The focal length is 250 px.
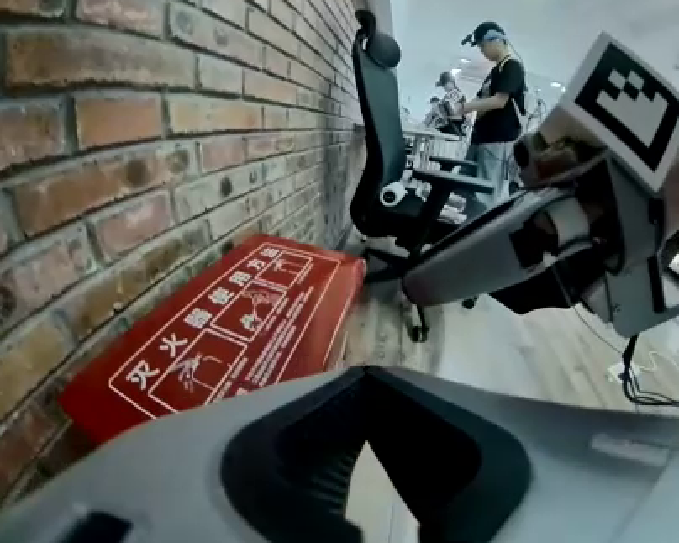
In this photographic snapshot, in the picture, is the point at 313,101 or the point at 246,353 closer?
the point at 246,353

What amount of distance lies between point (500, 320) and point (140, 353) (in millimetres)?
1293

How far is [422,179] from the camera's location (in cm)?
66.0

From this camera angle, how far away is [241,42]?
12.25 inches

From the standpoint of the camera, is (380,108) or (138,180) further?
(380,108)

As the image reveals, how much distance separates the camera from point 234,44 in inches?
11.81

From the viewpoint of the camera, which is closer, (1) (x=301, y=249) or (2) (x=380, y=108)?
(1) (x=301, y=249)

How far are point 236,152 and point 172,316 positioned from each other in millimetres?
305

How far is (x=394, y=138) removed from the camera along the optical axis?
0.915 meters

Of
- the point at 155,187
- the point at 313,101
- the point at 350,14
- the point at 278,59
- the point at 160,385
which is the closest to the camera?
the point at 160,385

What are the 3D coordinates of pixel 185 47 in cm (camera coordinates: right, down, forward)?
(-20.3, -27.7, 22.4)

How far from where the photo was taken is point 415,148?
1.328m

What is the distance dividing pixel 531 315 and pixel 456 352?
0.562 m

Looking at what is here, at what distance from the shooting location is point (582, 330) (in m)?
0.979

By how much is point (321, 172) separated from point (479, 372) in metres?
0.963

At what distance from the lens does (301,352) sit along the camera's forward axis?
0.774 ft

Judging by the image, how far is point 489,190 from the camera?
0.593 m

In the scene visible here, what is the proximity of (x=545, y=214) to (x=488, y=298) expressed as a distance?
1322mm

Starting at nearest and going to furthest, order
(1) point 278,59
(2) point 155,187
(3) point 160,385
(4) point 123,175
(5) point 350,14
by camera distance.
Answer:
(3) point 160,385 → (4) point 123,175 → (2) point 155,187 → (1) point 278,59 → (5) point 350,14

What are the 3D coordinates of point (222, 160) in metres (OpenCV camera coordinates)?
(-0.195, -0.179, 0.374)

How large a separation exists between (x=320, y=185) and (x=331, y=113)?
0.295 meters

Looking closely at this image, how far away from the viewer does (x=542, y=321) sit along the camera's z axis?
1.052m

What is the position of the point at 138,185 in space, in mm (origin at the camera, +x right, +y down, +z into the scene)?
(-231, -92, 238)
